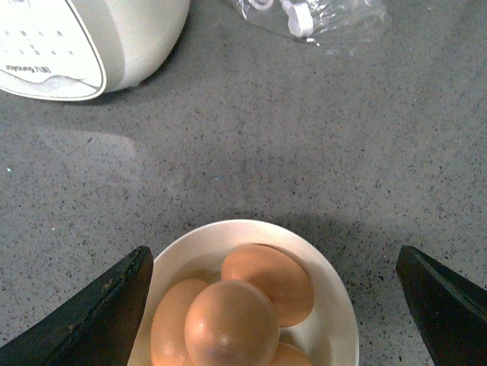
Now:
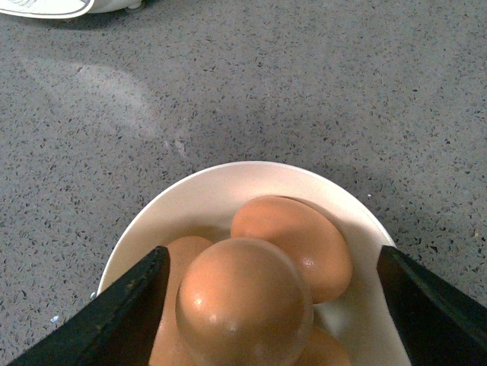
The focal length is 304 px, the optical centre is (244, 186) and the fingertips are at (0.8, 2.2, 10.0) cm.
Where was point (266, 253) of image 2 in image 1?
[247, 291]
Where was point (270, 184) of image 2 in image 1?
[251, 236]
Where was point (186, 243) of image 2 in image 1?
[187, 285]
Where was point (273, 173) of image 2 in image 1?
[253, 228]
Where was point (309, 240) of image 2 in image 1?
[280, 279]
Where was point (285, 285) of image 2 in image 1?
[259, 313]
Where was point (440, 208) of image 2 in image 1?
[384, 245]
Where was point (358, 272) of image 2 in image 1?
[319, 301]
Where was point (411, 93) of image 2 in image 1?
[359, 152]
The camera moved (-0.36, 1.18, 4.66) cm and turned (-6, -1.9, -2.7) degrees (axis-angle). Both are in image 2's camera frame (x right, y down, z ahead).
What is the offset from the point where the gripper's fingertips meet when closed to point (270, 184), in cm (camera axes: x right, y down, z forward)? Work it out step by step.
Same point in image 1: (251, 236)
Lens distortion: small
Without the rotation = (251, 236) rotated by (6, 1.9, 2.7) degrees = (259, 204)
Disparity in y = 204 − 184 = 20 px
Pixels from centre = 204 − 186 = 18 px
Depth = (focal length × move down − pixels from centre × move ahead) ÷ disparity = (304 × 1.18 − 18 × 4.66) ÷ 20 = (358.72 − 83.88) ÷ 20 = 274.84 ÷ 20 = 13.7 cm
Right of the camera = (x − centre x) × depth ÷ focal length = (270 − 244) × 13.7 ÷ 304 = 1.2 cm
Down from the camera = (y − centre y) × depth ÷ focal length = (184 − 186) × 13.7 ÷ 304 = -0.1 cm
Offset = (right, down, depth) − fingertips = (1.2, -0.1, 13.7) − (0.8, 2.2, 10.0) = (0.4, -2.3, 3.7) cm
If I closed now, would that point be between the fingertips? no
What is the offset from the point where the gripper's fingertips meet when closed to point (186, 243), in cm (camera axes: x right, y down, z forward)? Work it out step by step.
Same point in image 1: (187, 285)
Lens distortion: small
Without the rotation = (187, 285) rotated by (6, 1.9, 2.7) degrees = (195, 248)
Disparity in x = 195 − 186 = 9 px, too small to triangulate
Estimated depth ≈ 13.2 cm
Right of the camera = (x − centre x) × depth ÷ focal length = (186 − 244) × 13.2 ÷ 304 = -2.5 cm
Down from the camera = (y − centre y) × depth ÷ focal length = (243 − 186) × 13.2 ÷ 304 = 2.5 cm
Offset = (right, down, depth) − fingertips = (-2.5, 2.5, 13.2) − (0.8, 2.2, 10.0) = (-3.3, 0.3, 3.2) cm
If I closed now, would that point be between the fingertips? no
